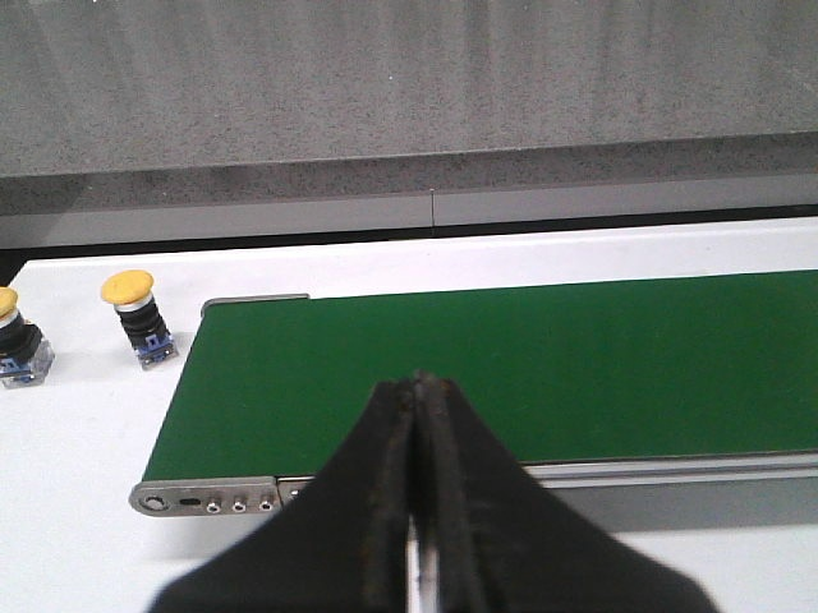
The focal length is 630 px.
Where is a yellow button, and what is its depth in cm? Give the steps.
Position in the image: (125, 287)
Edge pixels: (101, 290), (151, 284)
Span in the image = sqrt((151 - 101)^2 + (290 - 284)^2) = 50 px
Actual span ≈ 3.6 cm
Depth = focal length * actual span / span in the image = 630 * 3.6 / 50 = 45.4 cm
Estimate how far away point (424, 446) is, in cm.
10.2
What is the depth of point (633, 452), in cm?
33.9
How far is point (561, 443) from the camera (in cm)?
34.6
